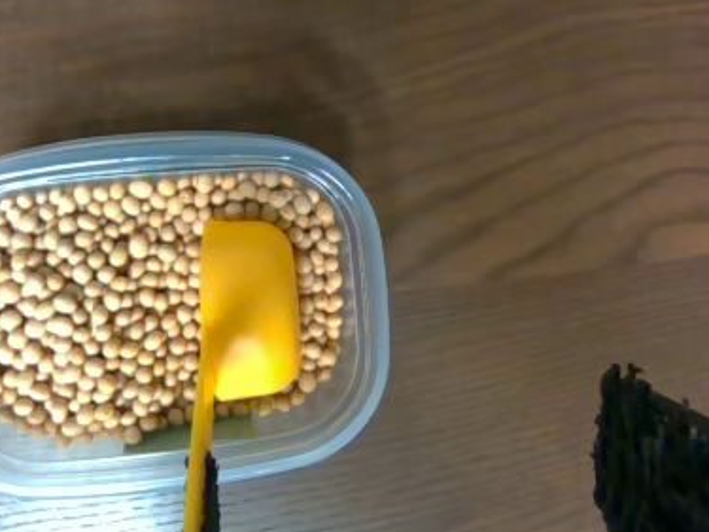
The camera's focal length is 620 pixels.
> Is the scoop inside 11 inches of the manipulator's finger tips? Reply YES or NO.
YES
